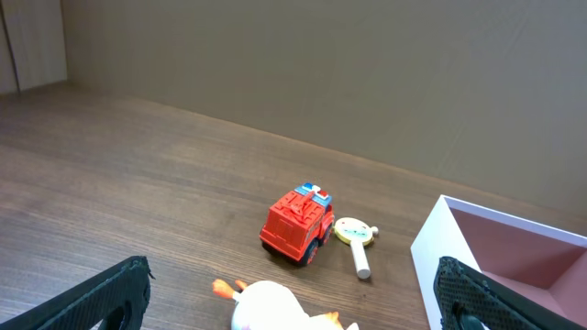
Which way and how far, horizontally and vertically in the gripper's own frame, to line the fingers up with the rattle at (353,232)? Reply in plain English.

Move the gripper 7.7 cm to the right and 17.7 cm down.

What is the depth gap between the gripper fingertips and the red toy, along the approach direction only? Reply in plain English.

16.8 cm ahead.

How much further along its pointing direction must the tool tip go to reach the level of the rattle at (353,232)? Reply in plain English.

Still 24.1 cm.

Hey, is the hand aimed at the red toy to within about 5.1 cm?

No.

